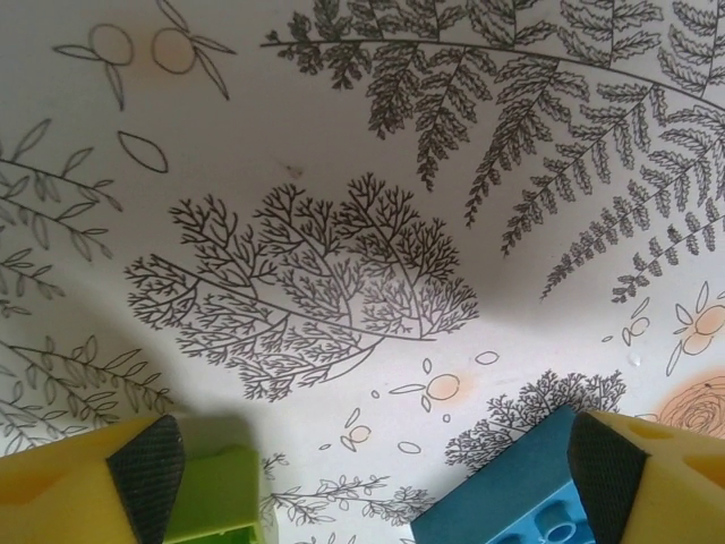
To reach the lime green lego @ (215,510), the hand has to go left.
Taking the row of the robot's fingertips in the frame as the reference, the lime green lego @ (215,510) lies below it.
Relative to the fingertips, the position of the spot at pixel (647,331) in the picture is higher.
